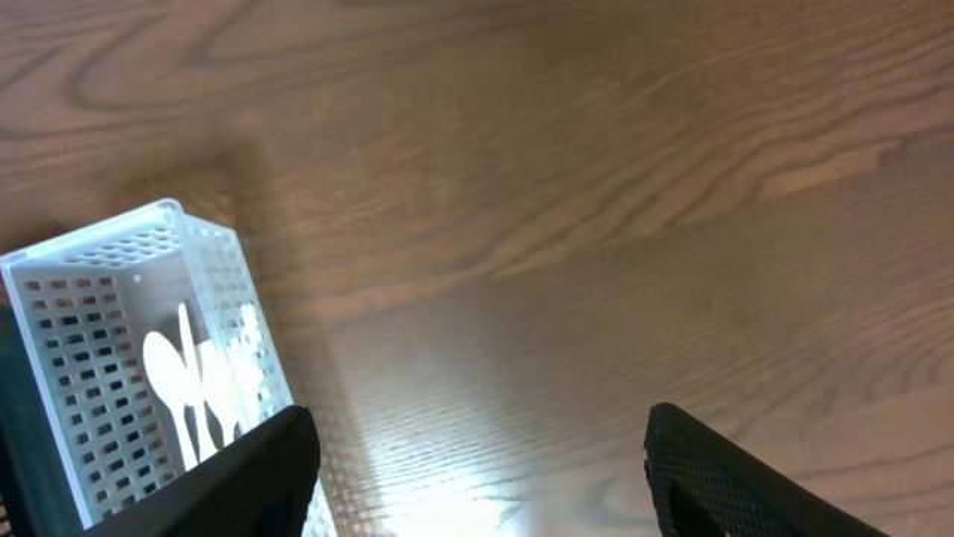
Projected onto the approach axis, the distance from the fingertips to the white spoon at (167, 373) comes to 23.6 centimeters.
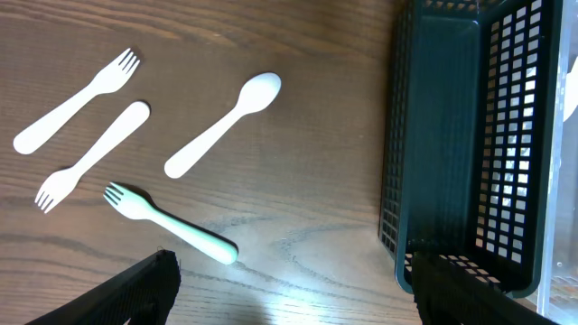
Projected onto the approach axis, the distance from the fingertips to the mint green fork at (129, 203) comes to 18.8 centimeters.
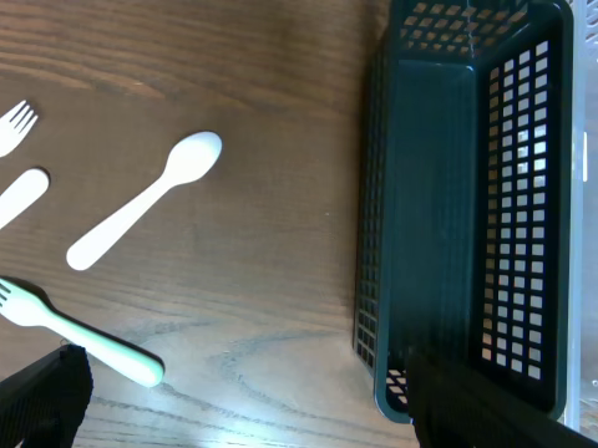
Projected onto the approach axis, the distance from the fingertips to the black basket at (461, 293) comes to 21.5 centimeters.
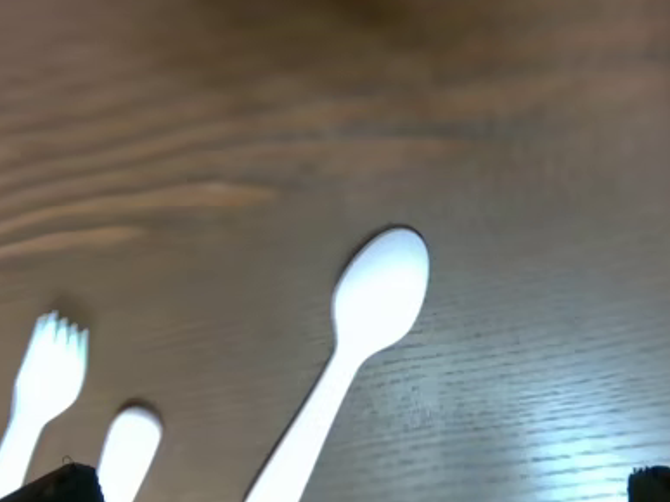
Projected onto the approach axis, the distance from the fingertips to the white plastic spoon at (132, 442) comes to 13.2 centimeters.
